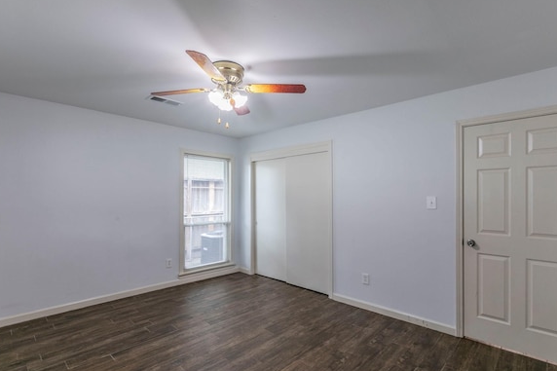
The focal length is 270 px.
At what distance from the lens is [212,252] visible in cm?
486

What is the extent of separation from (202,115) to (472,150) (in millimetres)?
3266

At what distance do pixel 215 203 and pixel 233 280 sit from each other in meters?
1.42

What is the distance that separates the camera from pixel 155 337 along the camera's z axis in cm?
269

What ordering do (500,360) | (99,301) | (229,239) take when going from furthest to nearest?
(229,239) > (99,301) > (500,360)

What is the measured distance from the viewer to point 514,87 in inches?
98.0

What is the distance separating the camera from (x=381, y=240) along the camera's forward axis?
3.28 m

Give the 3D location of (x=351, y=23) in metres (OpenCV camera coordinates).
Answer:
(0.47, -1.05, 1.77)

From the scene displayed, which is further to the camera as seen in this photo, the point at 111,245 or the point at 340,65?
the point at 111,245

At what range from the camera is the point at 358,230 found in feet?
11.4

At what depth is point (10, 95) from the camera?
307cm

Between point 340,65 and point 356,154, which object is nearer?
point 340,65

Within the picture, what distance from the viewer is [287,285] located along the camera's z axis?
4.27 m

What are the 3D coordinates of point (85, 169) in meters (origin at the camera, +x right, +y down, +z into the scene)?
(-2.51, -0.20, 3.52)

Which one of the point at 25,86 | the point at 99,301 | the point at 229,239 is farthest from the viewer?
the point at 229,239

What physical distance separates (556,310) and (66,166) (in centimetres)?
531

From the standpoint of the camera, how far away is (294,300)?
3650mm

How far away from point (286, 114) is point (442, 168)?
78.8 inches

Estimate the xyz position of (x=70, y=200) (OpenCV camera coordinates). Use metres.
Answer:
(-2.62, 0.19, 3.41)

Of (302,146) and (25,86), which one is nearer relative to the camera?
(25,86)

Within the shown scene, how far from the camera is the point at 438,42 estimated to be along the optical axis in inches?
77.7

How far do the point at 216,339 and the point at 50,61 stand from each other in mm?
2903

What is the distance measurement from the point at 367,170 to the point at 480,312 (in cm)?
187
